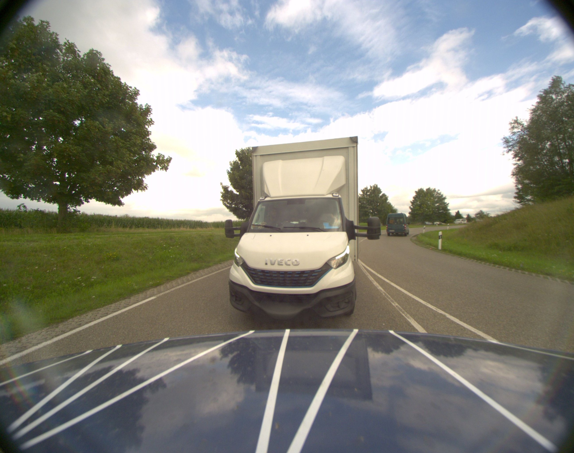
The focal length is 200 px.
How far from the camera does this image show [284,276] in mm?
2692

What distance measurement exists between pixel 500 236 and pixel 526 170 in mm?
8083

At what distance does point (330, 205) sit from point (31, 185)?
16076 mm

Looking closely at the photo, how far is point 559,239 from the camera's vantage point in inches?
385

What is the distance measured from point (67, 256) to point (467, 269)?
44.2 feet

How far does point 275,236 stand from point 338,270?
3.58 feet

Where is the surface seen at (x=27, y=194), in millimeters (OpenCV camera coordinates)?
(-13461, -1765, 10397)

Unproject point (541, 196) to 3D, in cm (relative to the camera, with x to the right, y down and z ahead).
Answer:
(2109, -266, 1678)

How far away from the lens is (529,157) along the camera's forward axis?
1629 centimetres

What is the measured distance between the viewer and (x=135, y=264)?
7.35 metres

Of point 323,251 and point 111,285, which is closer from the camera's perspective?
point 323,251

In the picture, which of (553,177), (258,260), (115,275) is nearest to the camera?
(258,260)

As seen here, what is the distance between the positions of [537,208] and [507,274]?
46.0 feet

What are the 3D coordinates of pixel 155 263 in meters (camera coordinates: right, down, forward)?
(-5.14, 1.35, 7.82)

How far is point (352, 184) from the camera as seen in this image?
461 cm

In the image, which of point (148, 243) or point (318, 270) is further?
point (148, 243)

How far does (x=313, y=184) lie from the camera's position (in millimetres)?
4224

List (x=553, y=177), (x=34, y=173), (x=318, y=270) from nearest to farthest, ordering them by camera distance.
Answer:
(x=318, y=270)
(x=34, y=173)
(x=553, y=177)

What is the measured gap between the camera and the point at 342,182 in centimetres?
446

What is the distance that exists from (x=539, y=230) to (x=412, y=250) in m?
6.56

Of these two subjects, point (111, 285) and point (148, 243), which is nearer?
point (111, 285)

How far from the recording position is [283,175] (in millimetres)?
4511

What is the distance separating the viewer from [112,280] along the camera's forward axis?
6.14 meters
